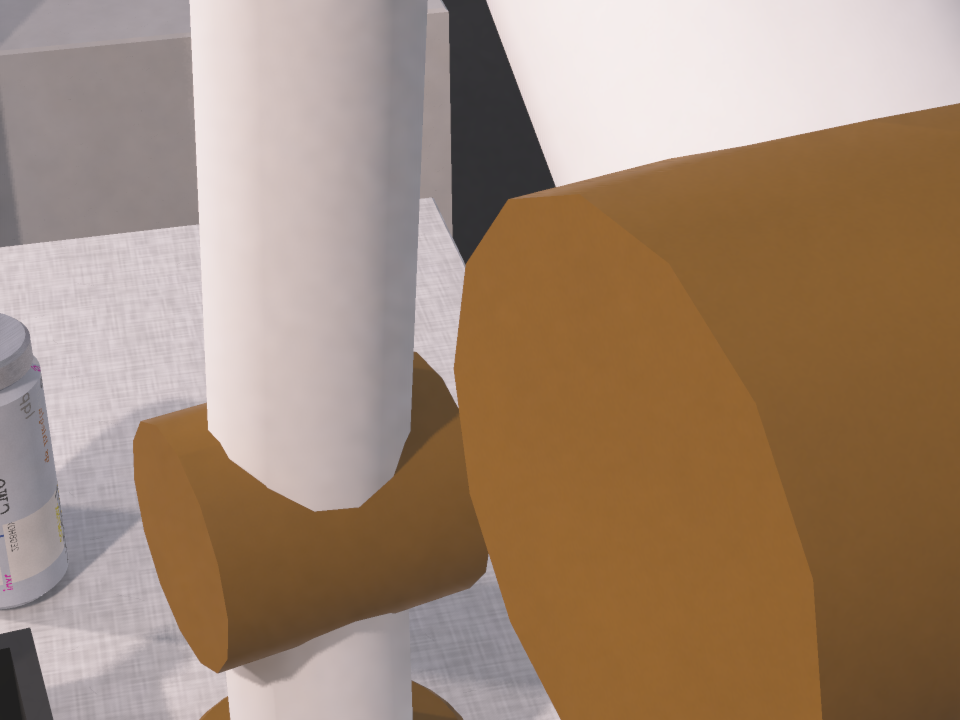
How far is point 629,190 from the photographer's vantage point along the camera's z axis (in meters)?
0.26

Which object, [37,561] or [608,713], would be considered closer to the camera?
[608,713]

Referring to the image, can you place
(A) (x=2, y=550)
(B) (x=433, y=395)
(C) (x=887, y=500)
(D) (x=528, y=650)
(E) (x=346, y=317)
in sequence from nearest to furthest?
(C) (x=887, y=500)
(D) (x=528, y=650)
(E) (x=346, y=317)
(B) (x=433, y=395)
(A) (x=2, y=550)

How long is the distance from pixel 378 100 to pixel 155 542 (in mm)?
237

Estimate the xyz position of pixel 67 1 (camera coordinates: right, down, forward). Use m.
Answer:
(-0.482, -0.419, 2.314)

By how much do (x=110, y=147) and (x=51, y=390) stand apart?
1185 mm

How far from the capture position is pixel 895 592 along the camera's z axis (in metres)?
0.24

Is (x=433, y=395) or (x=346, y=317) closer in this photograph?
(x=346, y=317)

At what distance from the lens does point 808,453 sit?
237mm

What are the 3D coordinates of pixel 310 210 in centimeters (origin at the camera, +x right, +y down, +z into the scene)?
(-5.4, -4.7, 62.9)

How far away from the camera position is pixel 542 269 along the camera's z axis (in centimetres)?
27.8

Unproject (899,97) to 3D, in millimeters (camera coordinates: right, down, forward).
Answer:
(60, -38, 284)

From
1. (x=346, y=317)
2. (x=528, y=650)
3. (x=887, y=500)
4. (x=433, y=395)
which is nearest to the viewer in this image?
(x=887, y=500)

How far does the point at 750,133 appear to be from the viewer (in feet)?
0.94

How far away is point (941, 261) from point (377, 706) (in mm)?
552

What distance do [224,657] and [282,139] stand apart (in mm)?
208

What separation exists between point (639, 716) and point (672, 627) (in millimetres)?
23

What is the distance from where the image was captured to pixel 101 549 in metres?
1.01

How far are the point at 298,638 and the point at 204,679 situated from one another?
206 millimetres

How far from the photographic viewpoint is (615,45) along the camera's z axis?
11.95 inches

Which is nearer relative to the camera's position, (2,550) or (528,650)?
(528,650)

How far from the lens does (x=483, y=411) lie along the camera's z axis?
0.31 metres

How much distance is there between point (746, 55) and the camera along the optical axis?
29.0 cm
